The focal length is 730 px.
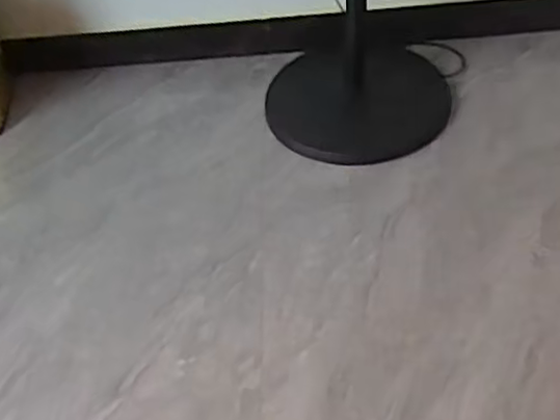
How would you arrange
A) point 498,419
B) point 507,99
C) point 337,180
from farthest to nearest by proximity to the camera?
point 507,99 → point 337,180 → point 498,419

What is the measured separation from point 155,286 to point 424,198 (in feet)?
1.628

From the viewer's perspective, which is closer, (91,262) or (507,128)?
(91,262)

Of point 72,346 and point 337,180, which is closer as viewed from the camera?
point 72,346

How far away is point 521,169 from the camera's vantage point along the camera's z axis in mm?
1356

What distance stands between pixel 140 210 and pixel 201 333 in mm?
298

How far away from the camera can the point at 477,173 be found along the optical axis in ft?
4.410

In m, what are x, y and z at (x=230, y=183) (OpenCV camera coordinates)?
(-0.092, -0.049, 1.339)

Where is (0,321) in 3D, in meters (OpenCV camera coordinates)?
(-0.459, 0.183, 1.193)

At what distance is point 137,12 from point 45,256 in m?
0.617

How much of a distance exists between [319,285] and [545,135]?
0.584 m

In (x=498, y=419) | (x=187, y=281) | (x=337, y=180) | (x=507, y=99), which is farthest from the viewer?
(x=507, y=99)

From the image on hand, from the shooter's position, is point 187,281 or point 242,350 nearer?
point 242,350

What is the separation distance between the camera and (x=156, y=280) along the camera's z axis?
1264 mm

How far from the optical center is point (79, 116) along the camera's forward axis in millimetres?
1479

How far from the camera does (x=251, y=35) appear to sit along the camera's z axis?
158.3cm

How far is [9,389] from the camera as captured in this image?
1114 millimetres

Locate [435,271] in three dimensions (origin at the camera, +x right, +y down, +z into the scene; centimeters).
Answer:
(25.5, 10.1, 121.2)

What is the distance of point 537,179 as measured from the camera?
4.379ft

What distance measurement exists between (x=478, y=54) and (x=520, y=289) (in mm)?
623

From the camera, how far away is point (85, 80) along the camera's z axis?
159.2 centimetres

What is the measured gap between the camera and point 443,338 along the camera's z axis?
113.8 centimetres

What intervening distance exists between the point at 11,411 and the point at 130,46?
2.727 ft
